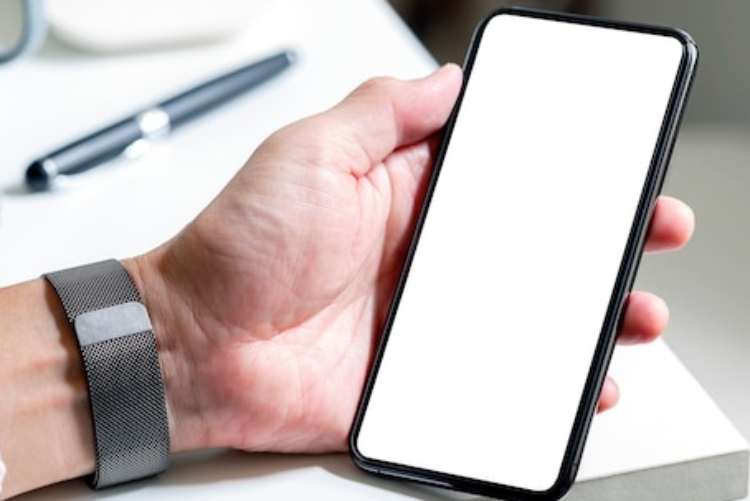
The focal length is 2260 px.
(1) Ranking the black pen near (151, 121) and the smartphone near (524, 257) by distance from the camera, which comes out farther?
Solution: The black pen
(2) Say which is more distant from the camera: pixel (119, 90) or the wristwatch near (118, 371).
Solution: Pixel (119, 90)
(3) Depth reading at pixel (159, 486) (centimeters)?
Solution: Roughly 65.4 centimetres
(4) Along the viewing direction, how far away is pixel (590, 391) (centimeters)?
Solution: Roughly 65.1 centimetres
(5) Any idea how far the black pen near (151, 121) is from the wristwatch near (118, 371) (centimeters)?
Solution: Roughly 19.1 centimetres
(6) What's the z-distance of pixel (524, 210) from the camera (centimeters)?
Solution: Roughly 68.5 centimetres
